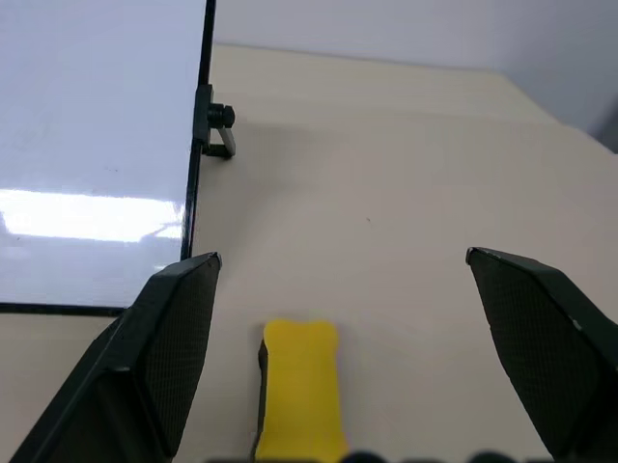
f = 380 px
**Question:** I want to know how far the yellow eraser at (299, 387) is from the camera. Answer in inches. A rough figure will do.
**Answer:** roughly 7 inches

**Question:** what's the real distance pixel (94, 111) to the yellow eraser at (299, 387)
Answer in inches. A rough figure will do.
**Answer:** roughly 8 inches

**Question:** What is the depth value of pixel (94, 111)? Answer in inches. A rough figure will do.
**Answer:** roughly 9 inches

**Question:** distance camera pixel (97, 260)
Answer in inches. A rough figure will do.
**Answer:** roughly 8 inches

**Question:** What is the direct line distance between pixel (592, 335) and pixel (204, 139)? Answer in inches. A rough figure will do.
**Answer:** roughly 8 inches

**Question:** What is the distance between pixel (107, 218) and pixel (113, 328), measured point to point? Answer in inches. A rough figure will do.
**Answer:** roughly 7 inches

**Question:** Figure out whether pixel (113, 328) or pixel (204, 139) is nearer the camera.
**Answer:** pixel (113, 328)

